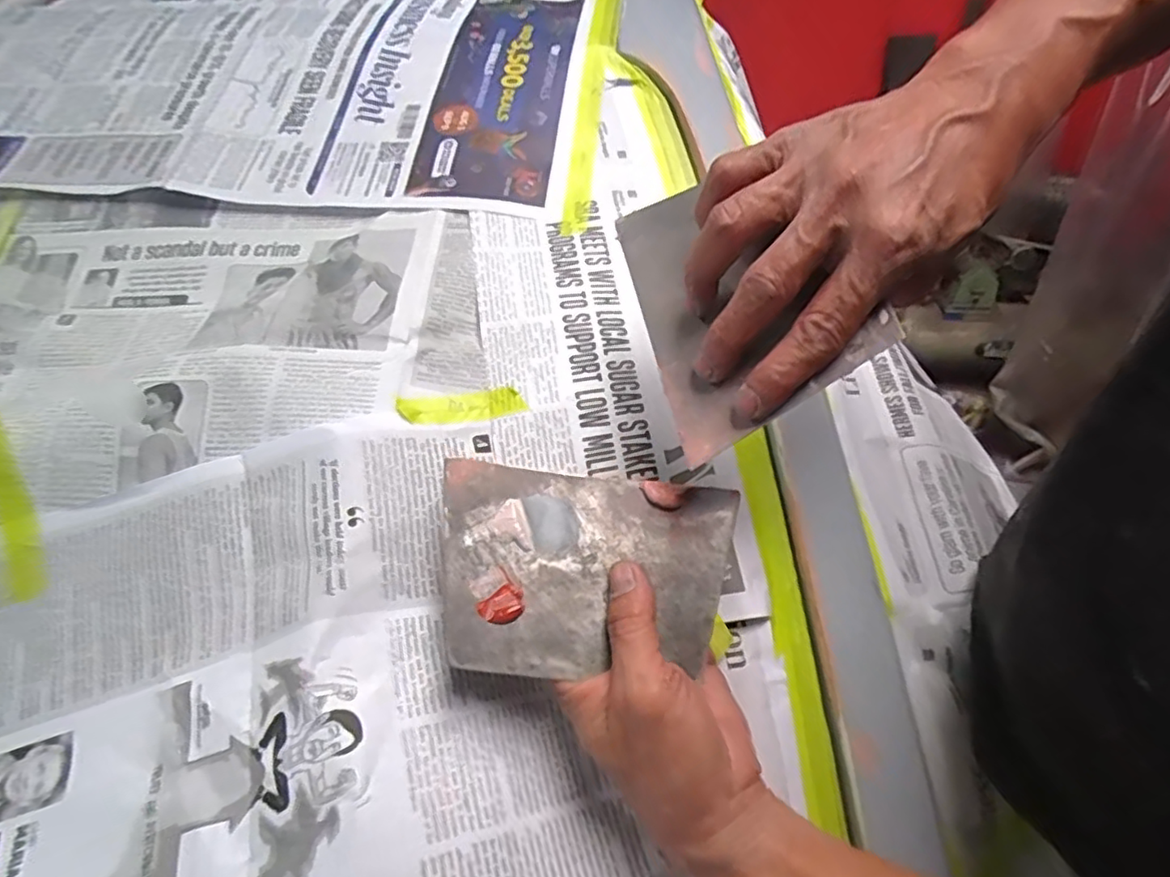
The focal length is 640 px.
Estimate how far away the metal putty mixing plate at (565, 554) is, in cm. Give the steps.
Opposite edges: (440, 561), (730, 563)
Real size ~ 13.6 cm
Size in the image = sqrt((730 - 440)**2 + (563 - 561)**2) = 290 px
Distance = focal length * real size / size in the image = 640 * 13.6 / 290 = 30.0 cm
